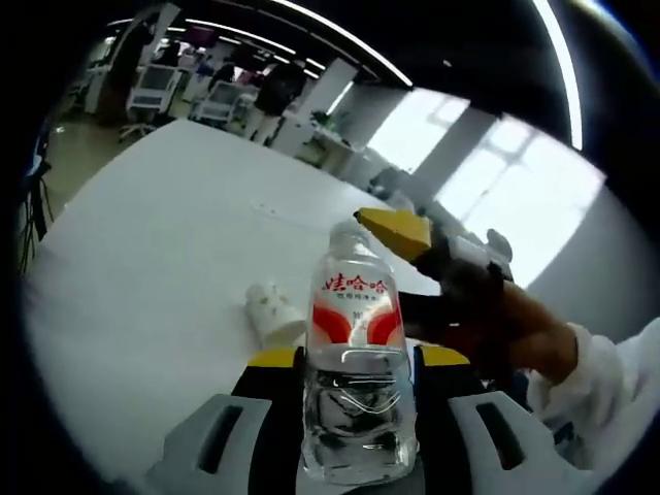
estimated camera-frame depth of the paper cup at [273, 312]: 10.1 in
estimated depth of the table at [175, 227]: 12.0 in
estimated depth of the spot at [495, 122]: 84.1 in
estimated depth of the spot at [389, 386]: 3.4 in
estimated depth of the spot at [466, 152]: 97.9 in
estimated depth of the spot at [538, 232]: 68.5 in
